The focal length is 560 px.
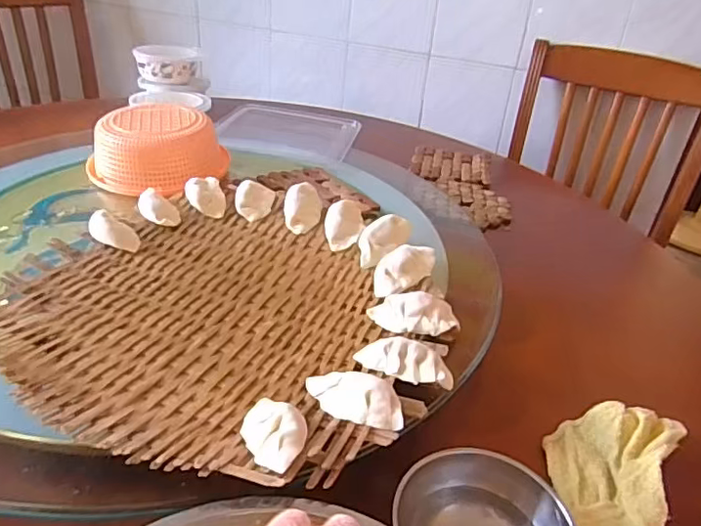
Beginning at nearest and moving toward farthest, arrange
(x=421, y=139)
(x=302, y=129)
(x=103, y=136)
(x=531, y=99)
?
(x=103, y=136) < (x=302, y=129) < (x=421, y=139) < (x=531, y=99)

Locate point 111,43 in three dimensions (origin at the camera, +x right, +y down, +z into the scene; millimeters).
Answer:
(-658, -606, 1547)

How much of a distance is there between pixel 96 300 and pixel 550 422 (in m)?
0.406

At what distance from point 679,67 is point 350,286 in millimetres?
1001

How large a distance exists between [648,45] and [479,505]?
1187 mm

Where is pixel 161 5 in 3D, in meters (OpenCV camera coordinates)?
(-0.500, -0.683, 1.485)

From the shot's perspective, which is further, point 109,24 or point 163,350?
point 109,24

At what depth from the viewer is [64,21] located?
1.434 metres

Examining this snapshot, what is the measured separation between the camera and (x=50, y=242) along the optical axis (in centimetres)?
53.8

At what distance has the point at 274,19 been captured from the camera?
1.408 m

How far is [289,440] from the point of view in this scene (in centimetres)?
33.1

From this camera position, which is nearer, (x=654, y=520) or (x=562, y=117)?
(x=654, y=520)

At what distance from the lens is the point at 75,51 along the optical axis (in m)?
1.472

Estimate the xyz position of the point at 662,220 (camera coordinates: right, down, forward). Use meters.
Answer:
(0.721, -0.098, 1.282)

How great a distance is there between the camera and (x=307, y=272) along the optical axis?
55.2cm

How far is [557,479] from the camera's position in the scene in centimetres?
43.1

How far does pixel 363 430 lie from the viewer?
36.5cm

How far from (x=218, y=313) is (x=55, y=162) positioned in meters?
0.389

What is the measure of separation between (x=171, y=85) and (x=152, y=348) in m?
0.736

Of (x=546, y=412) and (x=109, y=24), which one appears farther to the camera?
(x=109, y=24)

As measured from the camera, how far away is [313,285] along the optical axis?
0.536 metres

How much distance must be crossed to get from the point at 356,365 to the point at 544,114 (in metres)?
1.026

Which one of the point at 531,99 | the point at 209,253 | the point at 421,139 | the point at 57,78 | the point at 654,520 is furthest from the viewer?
the point at 57,78
